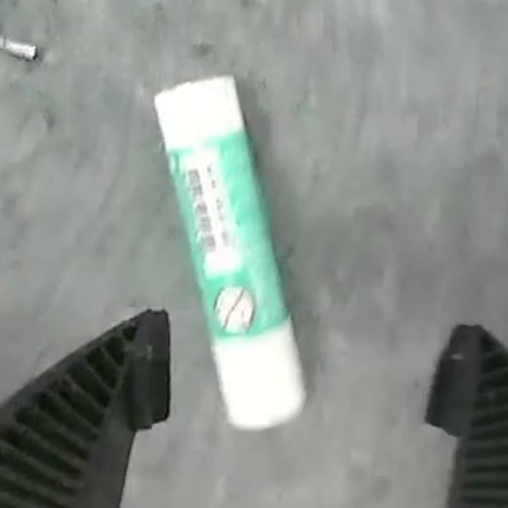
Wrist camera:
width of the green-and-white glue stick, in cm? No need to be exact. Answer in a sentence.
To grasp the green-and-white glue stick, the gripper must open about 2cm.

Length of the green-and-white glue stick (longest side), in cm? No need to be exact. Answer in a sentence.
Tip to tip, the green-and-white glue stick measures about 9cm.

